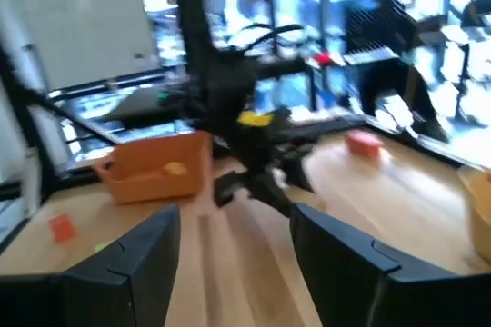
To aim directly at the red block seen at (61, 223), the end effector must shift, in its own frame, down.
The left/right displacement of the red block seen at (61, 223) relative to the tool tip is 244 mm to the left.
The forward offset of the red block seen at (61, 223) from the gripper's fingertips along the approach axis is 301 mm.
